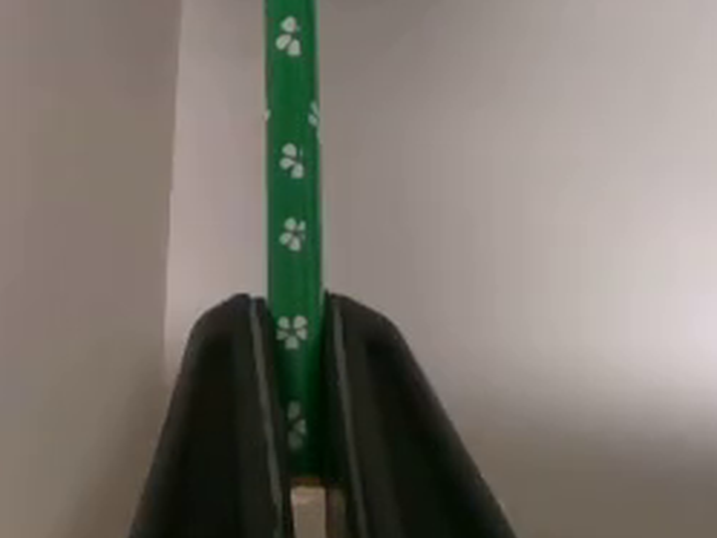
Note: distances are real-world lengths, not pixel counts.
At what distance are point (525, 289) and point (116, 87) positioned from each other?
15.7cm

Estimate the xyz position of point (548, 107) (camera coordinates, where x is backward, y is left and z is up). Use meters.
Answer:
(-0.335, -0.063, 0.054)

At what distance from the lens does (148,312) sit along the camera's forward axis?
1.034 feet

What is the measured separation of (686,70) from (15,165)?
219mm

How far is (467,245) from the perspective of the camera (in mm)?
342

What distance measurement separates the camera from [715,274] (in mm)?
334

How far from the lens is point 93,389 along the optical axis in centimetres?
27.6

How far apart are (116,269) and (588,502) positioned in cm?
18.5

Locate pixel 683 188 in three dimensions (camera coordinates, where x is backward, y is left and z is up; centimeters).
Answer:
(-33.2, -10.6, 2.6)

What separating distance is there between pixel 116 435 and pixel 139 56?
4.75 inches

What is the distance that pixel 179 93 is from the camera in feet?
1.052

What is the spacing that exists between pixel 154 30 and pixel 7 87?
0.088 m

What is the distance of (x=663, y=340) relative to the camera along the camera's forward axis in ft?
1.108

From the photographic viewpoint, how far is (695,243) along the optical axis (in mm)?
334

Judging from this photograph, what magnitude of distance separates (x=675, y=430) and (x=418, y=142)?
0.133 meters

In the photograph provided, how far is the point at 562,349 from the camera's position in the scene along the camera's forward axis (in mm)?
341

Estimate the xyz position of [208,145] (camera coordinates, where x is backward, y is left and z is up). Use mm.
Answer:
(-322, 52, 42)

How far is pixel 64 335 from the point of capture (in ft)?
0.838
